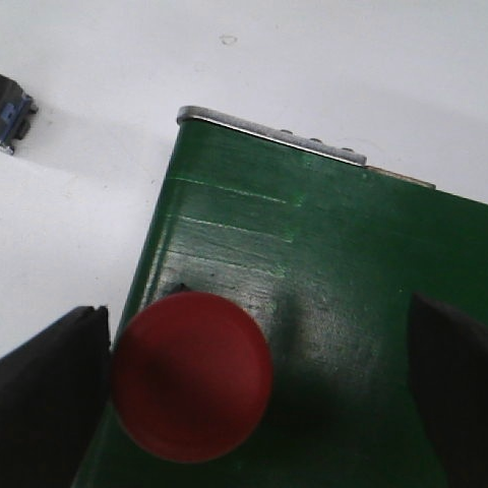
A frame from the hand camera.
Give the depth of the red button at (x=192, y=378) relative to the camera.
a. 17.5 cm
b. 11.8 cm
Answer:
b
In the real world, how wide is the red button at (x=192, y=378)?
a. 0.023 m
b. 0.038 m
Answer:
b
